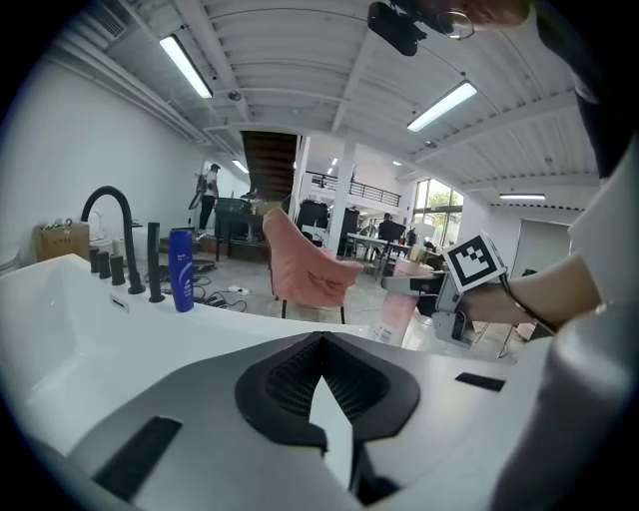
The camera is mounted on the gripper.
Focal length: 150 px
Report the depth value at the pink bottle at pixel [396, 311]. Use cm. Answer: Around 26 cm.
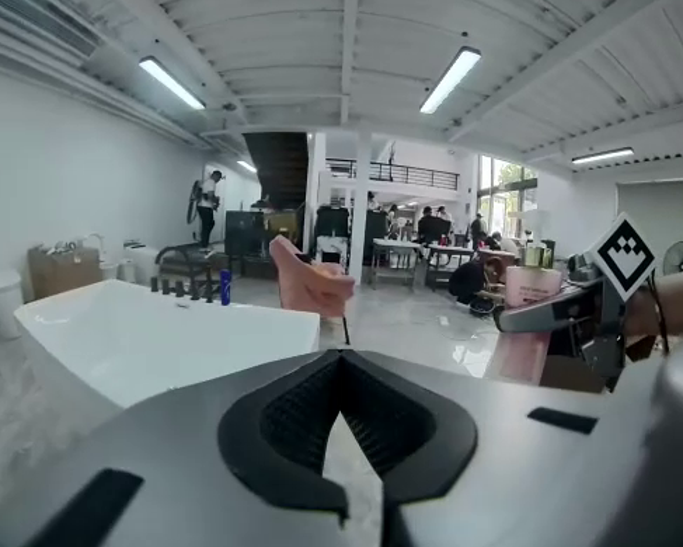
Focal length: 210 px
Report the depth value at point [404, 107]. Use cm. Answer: Around 262 cm.
